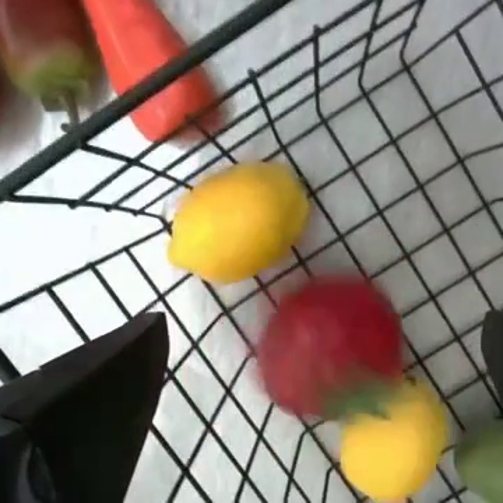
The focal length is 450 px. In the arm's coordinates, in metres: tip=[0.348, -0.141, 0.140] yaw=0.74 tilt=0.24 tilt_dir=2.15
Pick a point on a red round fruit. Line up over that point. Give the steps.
Red round fruit: pixel (329, 343)
Going straight down, the gripper lands at: (293, 262)
Error right in the picture: about 0.009 m
Error up in the picture: about -0.022 m
Picture right, in the arm's axes = (cos(yaw), sin(yaw)) = (cos(0.74), sin(0.74)) = (0.738, 0.674)
Picture up, in the arm's axes = (-sin(yaw), cos(yaw)) = (-0.674, 0.738)
Move = error right * picture right + error up * picture up = 0.009 * (0.738, 0.674) + (-0.022) * (-0.674, 0.738) = (0.021, -0.010) m
New position = tip + move = (0.348, -0.141) + (0.021, -0.010) = (0.369, -0.151) m
Length of the move = sqrt(0.021^2 + (-0.010)^2) = 0.023 m
Lined up to begin with (within 0.02 m)? 0.023 >= 0.02, so no
